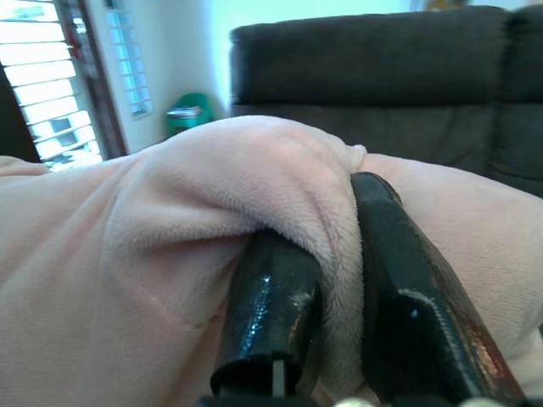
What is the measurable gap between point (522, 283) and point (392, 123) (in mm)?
858

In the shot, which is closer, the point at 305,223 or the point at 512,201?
the point at 305,223

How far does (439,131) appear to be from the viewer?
85.4 cm

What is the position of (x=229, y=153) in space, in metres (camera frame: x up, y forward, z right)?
(0.008, 0.072, -0.008)

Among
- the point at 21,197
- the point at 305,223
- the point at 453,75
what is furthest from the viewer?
the point at 453,75

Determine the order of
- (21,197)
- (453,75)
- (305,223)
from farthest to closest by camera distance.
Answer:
1. (453,75)
2. (21,197)
3. (305,223)

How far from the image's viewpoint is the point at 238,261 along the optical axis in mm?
68

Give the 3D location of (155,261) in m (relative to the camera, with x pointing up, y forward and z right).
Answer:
(-0.015, 0.073, -0.024)

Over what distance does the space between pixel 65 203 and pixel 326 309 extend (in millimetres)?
93

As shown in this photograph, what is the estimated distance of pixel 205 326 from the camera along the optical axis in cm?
7.2

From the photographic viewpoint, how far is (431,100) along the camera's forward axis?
2.795ft

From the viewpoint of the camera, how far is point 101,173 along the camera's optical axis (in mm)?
115

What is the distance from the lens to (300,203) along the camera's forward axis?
0.064 meters

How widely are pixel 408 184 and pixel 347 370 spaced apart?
0.056 meters

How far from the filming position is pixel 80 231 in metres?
0.097

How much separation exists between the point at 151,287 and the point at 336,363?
41mm

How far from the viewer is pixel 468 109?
85.0 cm

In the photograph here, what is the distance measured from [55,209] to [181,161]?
6.1 centimetres

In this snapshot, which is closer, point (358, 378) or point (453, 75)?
point (358, 378)

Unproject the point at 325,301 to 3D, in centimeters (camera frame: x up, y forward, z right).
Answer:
(-1.9, 6.1, 1.0)

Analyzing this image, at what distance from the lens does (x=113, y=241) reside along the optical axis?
0.246 ft

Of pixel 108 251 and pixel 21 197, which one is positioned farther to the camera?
pixel 21 197

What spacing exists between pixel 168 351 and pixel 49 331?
0.038m
